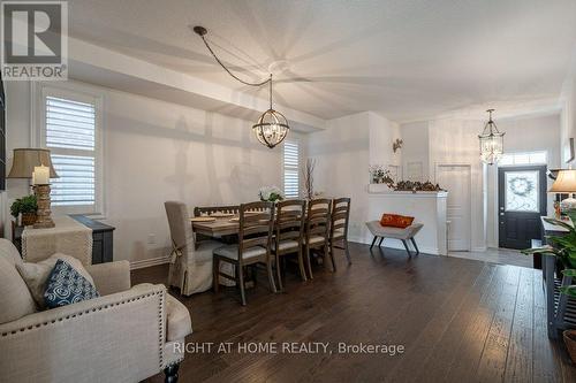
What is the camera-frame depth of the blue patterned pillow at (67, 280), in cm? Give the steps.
Edge pixels: (42, 294), (99, 294)
Physical size across the view: about 27.3 cm
Size in the image = 99 - 42 = 57 px
Focal length: about 270 px
Depth = focal length * physical size / size in the image = 270 * 27.3 / 57 = 129.3 cm
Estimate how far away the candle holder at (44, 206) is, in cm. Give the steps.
Edge pixels: (43, 184), (44, 228)
Physical size across the view: about 34.1 cm
Size in the image = sqrt((44 - 43)^2 + (228 - 184)^2) = 44 px
Depth = focal length * physical size / size in the image = 270 * 34.1 / 44 = 209.2 cm
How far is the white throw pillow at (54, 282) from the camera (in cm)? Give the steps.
Edge pixels: (28, 287), (88, 273)
Physical size across the view: about 29.6 cm
Size in the image = sqrt((88 - 28)^2 + (287 - 273)^2) = 62 px
Depth = focal length * physical size / size in the image = 270 * 29.6 / 62 = 128.9 cm
